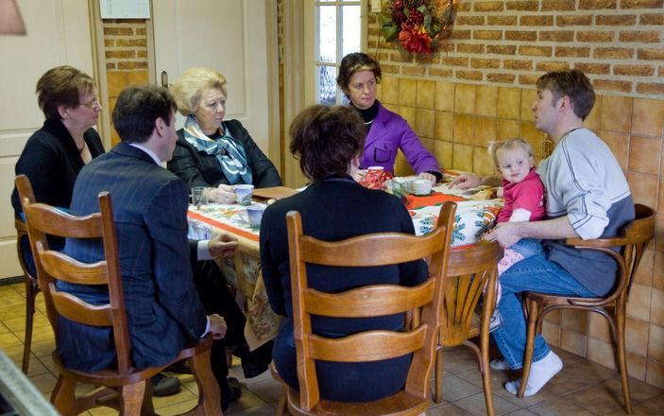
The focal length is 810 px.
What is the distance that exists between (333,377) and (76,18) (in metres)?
3.29

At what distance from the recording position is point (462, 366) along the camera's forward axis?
3.56 meters

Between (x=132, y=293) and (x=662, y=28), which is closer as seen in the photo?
(x=132, y=293)

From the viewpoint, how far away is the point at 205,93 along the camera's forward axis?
353 cm

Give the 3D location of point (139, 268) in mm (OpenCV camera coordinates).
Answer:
(-550, 174, 2311)

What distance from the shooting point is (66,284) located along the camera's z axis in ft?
7.91

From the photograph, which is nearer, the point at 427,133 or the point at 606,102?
the point at 606,102

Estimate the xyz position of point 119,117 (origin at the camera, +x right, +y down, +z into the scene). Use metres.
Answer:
(-0.65, -0.28, 2.47)

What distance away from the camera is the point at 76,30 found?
15.3 ft

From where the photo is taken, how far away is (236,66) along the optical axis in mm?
5246

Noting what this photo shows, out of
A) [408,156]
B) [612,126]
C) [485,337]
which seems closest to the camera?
[485,337]

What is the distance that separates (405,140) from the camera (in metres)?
4.07

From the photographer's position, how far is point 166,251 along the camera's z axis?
2.29 meters

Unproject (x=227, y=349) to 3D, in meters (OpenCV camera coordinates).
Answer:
(-0.40, 0.54, 3.10)

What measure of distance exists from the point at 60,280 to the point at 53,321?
20 cm

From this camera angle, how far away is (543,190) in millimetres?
3168

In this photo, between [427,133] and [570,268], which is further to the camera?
[427,133]

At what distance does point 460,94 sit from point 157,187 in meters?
2.22

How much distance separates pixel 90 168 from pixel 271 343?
3.03 ft

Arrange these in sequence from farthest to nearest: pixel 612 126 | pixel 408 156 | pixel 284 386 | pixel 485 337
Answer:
pixel 408 156 > pixel 612 126 > pixel 485 337 > pixel 284 386

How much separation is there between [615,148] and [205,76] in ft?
5.87

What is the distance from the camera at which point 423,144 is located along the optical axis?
4.39m

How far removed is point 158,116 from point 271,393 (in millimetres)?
1338
